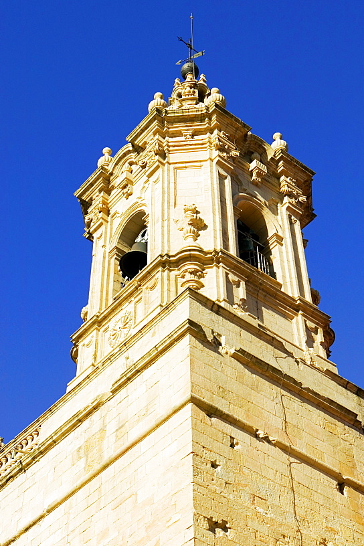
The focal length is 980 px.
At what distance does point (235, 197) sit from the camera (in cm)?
2115

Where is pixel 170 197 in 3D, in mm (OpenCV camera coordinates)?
(-233, -1588, 20574)

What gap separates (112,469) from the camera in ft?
52.7

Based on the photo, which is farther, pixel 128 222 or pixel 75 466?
pixel 128 222

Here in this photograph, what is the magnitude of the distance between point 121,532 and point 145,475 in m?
0.93

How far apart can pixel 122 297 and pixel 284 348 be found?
358 centimetres

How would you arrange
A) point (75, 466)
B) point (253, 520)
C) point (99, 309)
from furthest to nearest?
1. point (99, 309)
2. point (75, 466)
3. point (253, 520)

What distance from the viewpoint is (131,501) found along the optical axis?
1506cm

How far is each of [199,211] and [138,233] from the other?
2.45m

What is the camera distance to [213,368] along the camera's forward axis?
52.6ft

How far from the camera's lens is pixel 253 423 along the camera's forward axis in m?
15.9

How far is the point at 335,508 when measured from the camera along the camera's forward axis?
16197 millimetres

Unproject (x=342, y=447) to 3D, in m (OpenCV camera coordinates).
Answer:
(2.87, 3.12, 17.53)

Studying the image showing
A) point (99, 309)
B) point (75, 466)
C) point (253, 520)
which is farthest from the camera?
point (99, 309)

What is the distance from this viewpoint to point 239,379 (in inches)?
643

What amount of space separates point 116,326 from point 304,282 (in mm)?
4226

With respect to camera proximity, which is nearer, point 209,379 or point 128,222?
point 209,379

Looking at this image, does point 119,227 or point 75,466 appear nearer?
point 75,466

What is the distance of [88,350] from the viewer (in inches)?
791

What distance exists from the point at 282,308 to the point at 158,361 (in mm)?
4009

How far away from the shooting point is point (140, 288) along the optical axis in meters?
19.2

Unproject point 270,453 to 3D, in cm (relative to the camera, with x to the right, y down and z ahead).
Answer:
(143, 291, 1576)

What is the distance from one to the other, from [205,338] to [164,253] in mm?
3056
